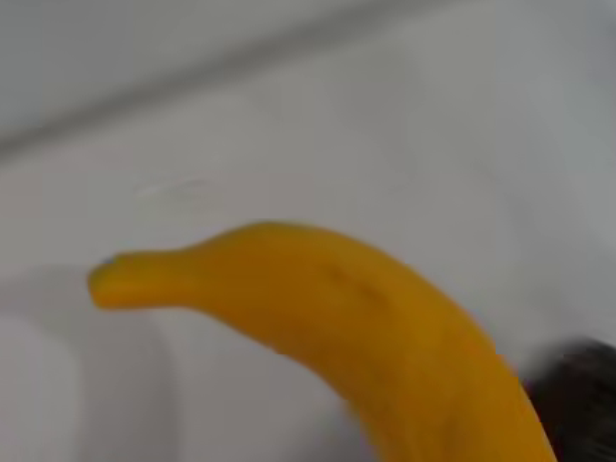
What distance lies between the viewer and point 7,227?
1.305 feet

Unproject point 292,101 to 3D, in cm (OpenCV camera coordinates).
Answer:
(-0.9, -7.3, 48.5)

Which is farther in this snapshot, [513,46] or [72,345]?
[513,46]

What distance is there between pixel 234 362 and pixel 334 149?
0.138 m

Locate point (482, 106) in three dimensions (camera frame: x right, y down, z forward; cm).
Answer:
(10.6, -7.5, 52.6)

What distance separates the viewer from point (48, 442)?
363 mm

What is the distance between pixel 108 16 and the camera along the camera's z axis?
379mm

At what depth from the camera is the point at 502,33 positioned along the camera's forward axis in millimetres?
559

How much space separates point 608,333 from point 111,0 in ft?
1.031

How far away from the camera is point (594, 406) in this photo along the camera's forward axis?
36.1 centimetres

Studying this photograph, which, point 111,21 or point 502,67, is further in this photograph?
point 502,67

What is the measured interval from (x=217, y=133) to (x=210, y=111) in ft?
0.047

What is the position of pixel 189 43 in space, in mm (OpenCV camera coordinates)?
(-60, -94, 435)

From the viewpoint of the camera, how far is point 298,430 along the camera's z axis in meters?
0.402

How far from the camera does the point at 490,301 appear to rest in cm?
46.4

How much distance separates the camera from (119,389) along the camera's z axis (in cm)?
38.2

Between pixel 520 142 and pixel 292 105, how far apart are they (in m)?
0.143

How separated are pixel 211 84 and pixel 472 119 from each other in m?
0.158

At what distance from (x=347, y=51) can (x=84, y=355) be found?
0.239m

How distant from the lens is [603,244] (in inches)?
20.00

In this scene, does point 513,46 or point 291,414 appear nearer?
point 291,414
